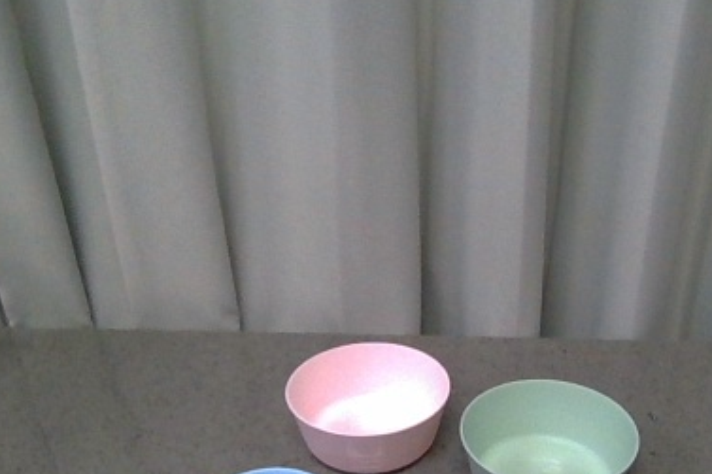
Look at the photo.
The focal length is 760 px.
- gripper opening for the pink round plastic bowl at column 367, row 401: 11.2 cm
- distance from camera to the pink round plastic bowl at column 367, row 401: 60.3 cm
